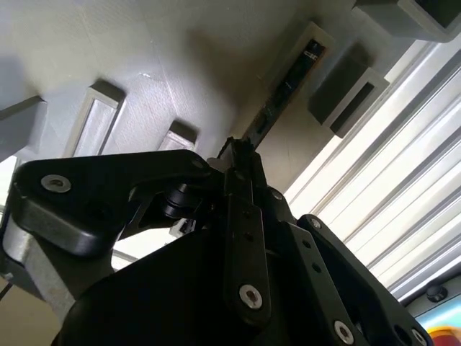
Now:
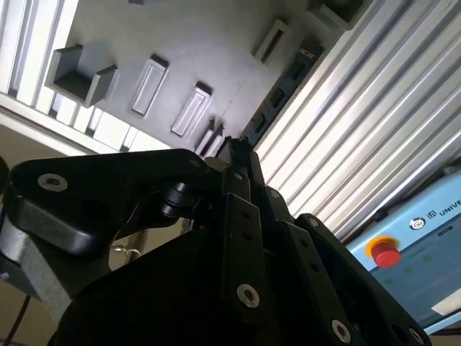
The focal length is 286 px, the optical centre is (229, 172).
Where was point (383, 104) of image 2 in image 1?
[457, 147]
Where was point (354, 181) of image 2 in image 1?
[402, 247]
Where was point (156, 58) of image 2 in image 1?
[103, 85]
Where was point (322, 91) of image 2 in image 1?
[367, 131]
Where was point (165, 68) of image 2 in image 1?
[118, 102]
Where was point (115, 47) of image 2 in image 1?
[35, 68]
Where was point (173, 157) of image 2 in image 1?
on the gripper
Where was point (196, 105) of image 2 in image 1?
hidden
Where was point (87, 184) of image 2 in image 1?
on the gripper
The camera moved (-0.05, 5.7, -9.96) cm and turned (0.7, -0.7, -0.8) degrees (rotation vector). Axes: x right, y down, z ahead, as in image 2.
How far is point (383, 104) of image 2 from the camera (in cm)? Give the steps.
In image 1: (457, 147)
Lens distortion: small
With the camera's turn undone = (457, 147) rotated by (-0.7, 0.7, 0.8) degrees = (463, 154)
Disparity in x = 463 - 383 = 80 px
Pixels from centre = 463 - 229 = 234 px
Depth = (focal length * move right - pixels from centre * move ahead) / disparity = (286 * (-0.05) - 234 * (-9.96)) / 80 = (-14.3 - (-2330.64)) / 80 = 2316.34 / 80 = 29.0 cm
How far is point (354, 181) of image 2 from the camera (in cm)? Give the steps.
In image 1: (402, 247)
Lens distortion: small
With the camera's turn undone = (402, 247) rotated by (-0.7, 0.7, 0.8) degrees = (406, 254)
Disparity in y = 254 - 181 = 73 px
Pixels from centre = 254 - 172 = 82 px
Depth = (focal length * move down - pixels from centre * move ahead) / disparity = (286 * 5.7 - 82 * (-9.96)) / 73 = (1630.2 - (-816.72)) / 73 = 2446.92 / 73 = 33.5 cm
